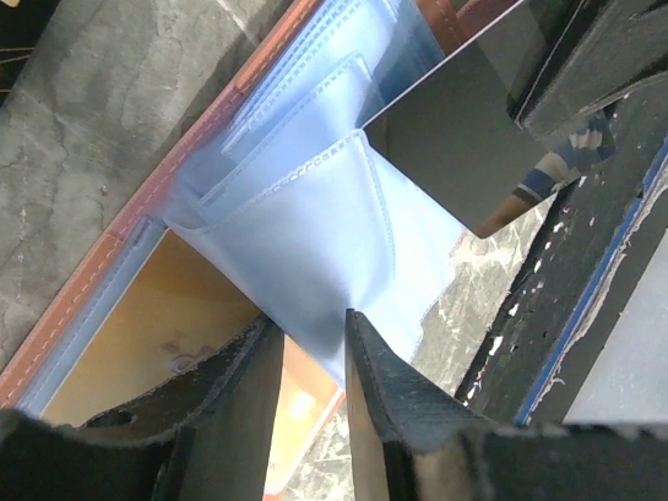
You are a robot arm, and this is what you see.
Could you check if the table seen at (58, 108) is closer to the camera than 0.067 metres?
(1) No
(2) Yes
(1)
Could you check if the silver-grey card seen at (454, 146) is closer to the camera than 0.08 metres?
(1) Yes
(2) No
(2)
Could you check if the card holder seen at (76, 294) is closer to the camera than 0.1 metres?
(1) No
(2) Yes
(1)
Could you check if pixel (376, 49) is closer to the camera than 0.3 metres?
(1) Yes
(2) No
(1)
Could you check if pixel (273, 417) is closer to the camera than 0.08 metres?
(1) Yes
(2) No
(2)
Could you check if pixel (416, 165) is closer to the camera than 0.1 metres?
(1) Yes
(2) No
(2)
